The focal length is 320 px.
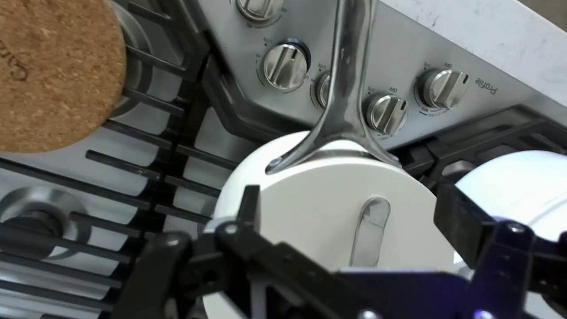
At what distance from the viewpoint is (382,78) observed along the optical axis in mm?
364

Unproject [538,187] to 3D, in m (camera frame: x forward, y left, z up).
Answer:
(0.293, -0.228, -0.024)

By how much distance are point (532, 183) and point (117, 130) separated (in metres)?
0.388

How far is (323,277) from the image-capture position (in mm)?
85

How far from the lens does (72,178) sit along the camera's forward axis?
12.36 inches

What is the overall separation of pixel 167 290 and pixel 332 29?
31.2 centimetres

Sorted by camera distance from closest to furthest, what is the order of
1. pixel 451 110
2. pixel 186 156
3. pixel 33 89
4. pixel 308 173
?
pixel 308 173 → pixel 33 89 → pixel 186 156 → pixel 451 110

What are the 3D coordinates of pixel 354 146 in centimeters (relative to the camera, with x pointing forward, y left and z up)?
(23.1, -4.9, 1.0)

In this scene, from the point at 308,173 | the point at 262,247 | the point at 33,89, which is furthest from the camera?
the point at 33,89

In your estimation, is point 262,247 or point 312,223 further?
point 312,223

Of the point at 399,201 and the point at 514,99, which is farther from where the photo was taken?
the point at 514,99

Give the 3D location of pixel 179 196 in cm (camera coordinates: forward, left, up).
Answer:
(35.3, 11.5, -3.9)

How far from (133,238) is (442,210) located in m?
0.328

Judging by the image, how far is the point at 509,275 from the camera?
0.085 metres

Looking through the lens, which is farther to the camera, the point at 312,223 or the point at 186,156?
the point at 186,156

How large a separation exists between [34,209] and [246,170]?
284 millimetres

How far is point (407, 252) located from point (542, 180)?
0.159 m

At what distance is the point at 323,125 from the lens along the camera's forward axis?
227 mm

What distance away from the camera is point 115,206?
0.361m

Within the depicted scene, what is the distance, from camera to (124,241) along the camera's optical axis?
1.228 feet

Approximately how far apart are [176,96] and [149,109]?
0.118ft

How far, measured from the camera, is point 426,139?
0.397 m

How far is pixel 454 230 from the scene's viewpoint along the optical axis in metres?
0.142
